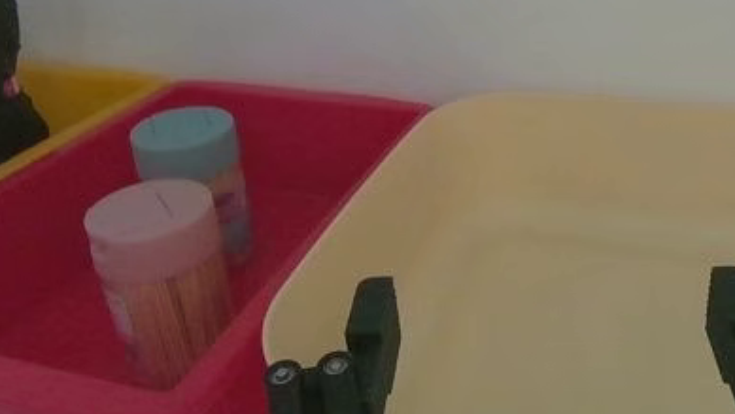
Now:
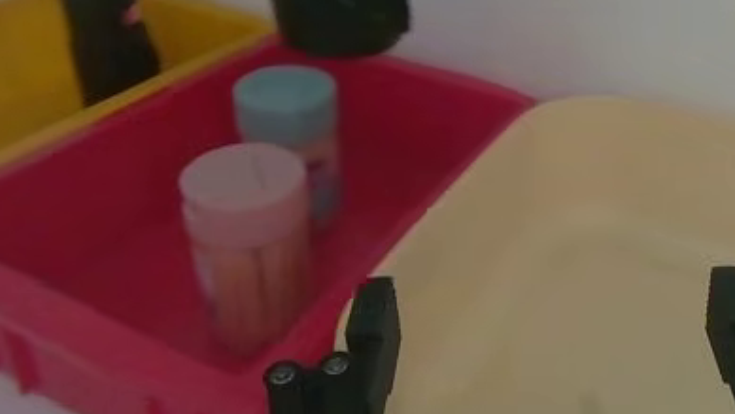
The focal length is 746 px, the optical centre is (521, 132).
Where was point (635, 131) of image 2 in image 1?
[528, 120]
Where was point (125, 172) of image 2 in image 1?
[26, 237]
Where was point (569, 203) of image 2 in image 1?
[478, 199]
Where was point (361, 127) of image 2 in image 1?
[265, 160]
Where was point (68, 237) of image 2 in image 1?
out of view
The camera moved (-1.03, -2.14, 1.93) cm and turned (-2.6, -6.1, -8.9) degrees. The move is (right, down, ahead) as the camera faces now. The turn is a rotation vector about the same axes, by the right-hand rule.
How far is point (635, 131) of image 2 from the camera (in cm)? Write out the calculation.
Match in image 1: (528, 120)
Lens distortion: small
With the camera's turn undone = (528, 120) rotated by (2.6, 6.1, 8.9) degrees = (612, 93)
Disparity in y = 93 - 131 = -38 px
Pixels from centre = 93 - 132 = -39 px
Depth = (focal length * move down - pixels from centre * move ahead) / disparity = (746 * (-2.14) - (-39) * 1.93) / (-38) = (-1596.44 - (-75.27)) / (-38) = -1521.17 / (-38) = 40.0 cm
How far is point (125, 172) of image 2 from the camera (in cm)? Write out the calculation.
Match in image 1: (26, 237)
Lens distortion: small
With the camera's turn undone = (26, 237) rotated by (2.6, 6.1, 8.9) degrees = (127, 131)
Disparity in y = 131 - 172 = -41 px
Pixels from centre = 131 - 132 = -1 px
Depth = (focal length * move down - pixels from centre * move ahead) / disparity = (746 * (-2.14) - (-1) * 1.93) / (-41) = (-1596.44 - (-1.93)) / (-41) = -1594.51 / (-41) = 38.9 cm
